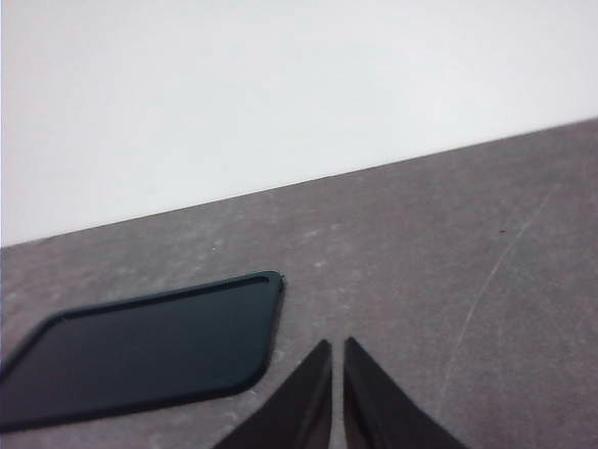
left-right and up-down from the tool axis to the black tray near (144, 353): 16.7cm to the left and 16.4cm down
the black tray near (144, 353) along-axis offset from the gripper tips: 23.9cm
